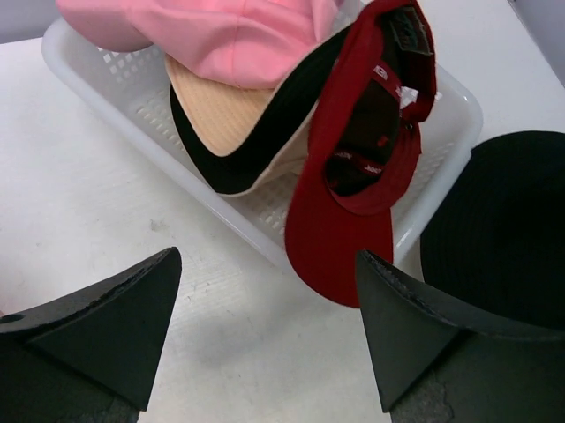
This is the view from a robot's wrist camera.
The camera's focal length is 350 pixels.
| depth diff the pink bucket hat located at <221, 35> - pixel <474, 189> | -0.051 metres |
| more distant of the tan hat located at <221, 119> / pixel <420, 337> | the tan hat located at <221, 119> |
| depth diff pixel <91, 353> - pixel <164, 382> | -0.243 metres |
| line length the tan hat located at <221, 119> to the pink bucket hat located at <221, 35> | 0.067 metres |
